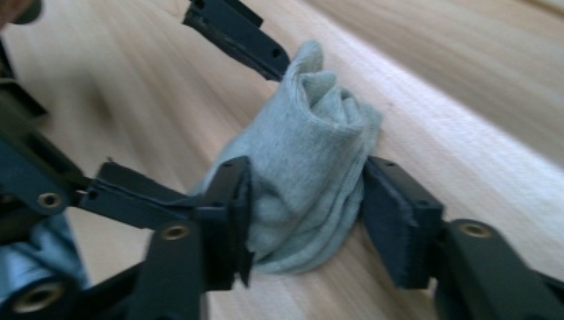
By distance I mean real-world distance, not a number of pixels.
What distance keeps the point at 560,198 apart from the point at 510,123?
0.088 ft

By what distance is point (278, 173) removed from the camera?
7.6cm

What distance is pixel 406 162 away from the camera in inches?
4.21

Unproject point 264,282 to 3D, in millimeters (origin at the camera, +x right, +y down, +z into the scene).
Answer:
(-7, 47, 113)

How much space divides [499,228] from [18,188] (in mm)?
143

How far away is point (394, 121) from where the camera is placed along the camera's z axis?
0.113 m

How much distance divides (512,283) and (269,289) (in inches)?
3.20

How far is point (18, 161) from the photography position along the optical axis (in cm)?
7.9

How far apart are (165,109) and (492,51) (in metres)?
0.149

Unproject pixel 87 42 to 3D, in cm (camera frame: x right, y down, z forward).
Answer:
(-13.7, -8.2, 20.5)

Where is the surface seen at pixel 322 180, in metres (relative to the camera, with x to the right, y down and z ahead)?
(0.010, 0.005, 0.074)

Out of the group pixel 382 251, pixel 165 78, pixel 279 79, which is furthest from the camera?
pixel 165 78

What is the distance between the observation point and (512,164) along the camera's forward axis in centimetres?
9.5

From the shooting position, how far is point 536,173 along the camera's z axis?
0.092 meters

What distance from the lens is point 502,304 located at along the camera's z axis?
0.045 m

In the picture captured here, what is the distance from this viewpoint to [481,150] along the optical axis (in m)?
0.100

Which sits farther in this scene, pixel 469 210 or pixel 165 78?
pixel 165 78

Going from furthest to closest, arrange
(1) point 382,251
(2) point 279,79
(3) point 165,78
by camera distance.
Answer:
(3) point 165,78, (2) point 279,79, (1) point 382,251

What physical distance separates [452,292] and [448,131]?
0.205 feet

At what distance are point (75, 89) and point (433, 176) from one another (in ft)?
0.717

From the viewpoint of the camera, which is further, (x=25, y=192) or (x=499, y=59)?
(x=499, y=59)

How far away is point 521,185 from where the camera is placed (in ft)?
0.305

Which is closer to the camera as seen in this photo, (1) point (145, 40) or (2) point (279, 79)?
(2) point (279, 79)
